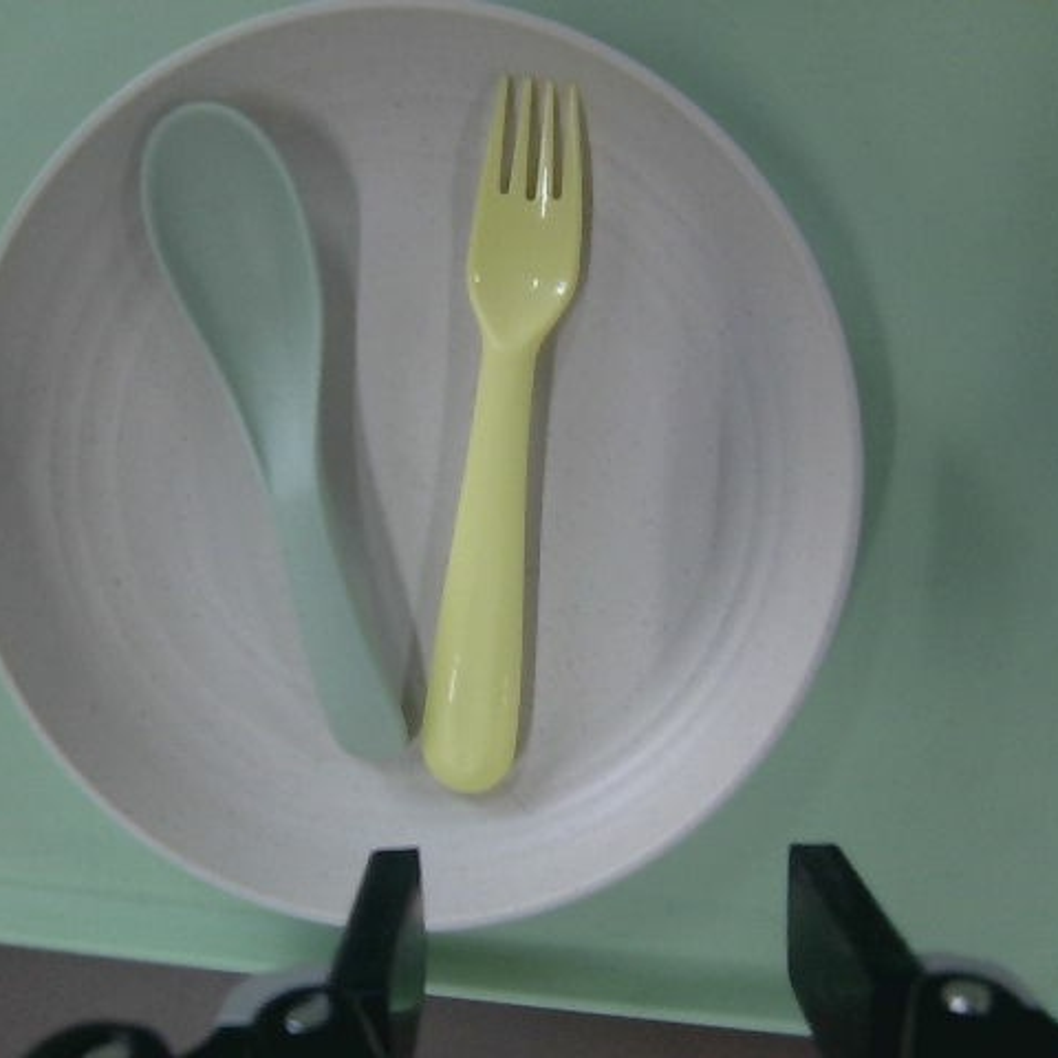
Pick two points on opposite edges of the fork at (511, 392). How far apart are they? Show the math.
Real span ≈ 16.2 cm
Opposite edges: (472, 793), (542, 82)
Span in the image = √((542 − 472)² + (793 − 82)²) = 714 px
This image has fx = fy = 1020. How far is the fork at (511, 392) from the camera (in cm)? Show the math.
Depth = focal length × real span ÷ span in the image = 1020 × 16.2 ÷ 714 = 23.1 cm
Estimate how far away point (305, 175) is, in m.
0.238
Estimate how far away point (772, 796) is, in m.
0.247
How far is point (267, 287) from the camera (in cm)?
23.4
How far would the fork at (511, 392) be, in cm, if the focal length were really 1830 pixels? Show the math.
Depth = focal length × real span ÷ span in the image = 1830 × 16.2 ÷ 714 = 41.5 cm
